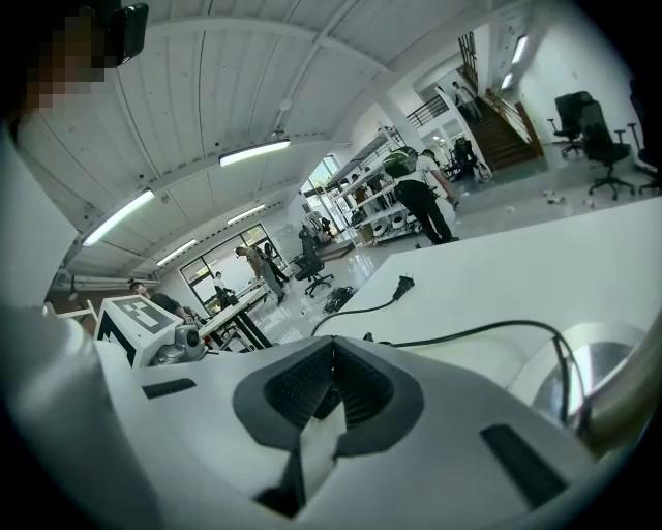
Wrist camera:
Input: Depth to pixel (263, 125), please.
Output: About 1793 millimetres.
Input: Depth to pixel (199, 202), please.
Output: About 2452 millimetres.
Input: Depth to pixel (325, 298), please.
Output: About 2322 millimetres.
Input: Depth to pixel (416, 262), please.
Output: About 318 millimetres.
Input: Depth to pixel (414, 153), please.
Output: About 1289 millimetres.
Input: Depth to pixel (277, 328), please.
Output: About 2202 millimetres.
